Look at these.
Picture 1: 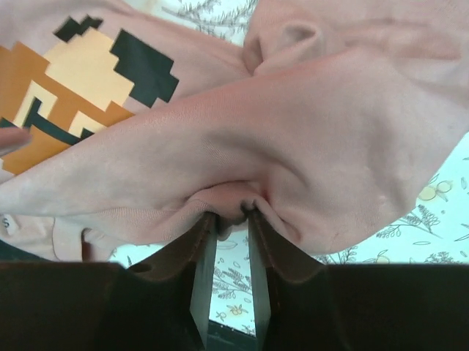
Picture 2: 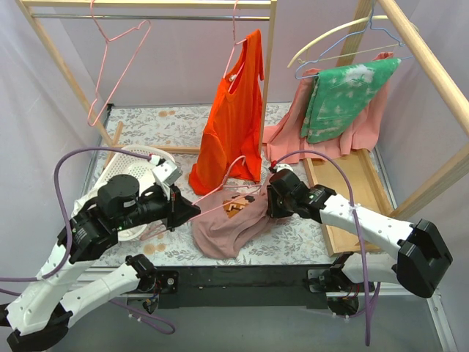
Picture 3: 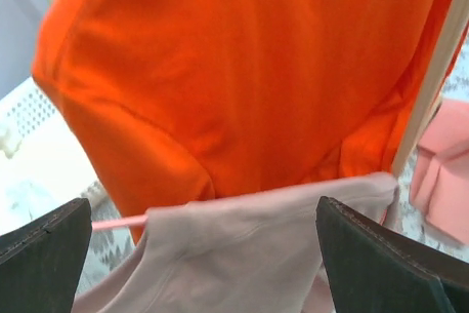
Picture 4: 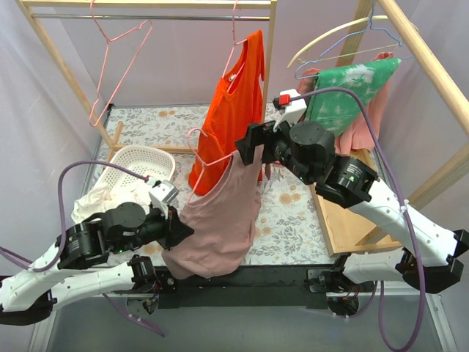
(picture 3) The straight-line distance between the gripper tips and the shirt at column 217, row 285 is 5in.
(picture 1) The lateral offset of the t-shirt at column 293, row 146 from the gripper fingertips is 1in right.
